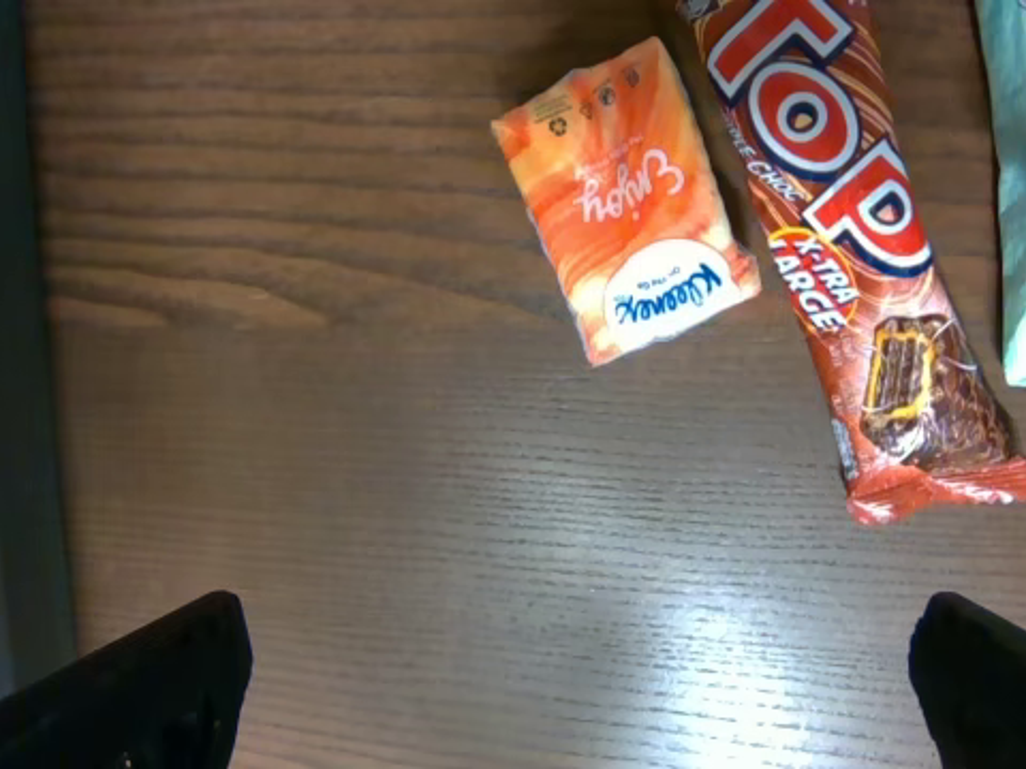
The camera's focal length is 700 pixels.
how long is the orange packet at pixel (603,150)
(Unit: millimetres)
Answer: 75
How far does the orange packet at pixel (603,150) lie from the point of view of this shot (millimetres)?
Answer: 183
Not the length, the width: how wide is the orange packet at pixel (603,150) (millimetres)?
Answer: 47
